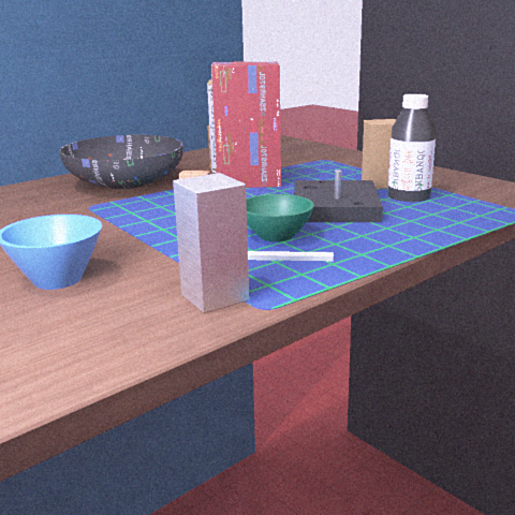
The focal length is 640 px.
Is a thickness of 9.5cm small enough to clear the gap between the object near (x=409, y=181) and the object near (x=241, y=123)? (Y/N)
Y
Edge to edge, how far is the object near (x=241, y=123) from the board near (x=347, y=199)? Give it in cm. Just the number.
4.0
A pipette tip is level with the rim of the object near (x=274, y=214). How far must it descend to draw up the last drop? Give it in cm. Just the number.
3.3
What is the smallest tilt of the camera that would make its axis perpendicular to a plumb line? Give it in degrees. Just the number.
22
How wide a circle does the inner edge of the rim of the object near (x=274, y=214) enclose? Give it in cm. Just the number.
7.4
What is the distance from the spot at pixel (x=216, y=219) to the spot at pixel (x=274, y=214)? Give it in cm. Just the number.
21.7
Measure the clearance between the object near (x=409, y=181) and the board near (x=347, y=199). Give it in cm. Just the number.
2.0
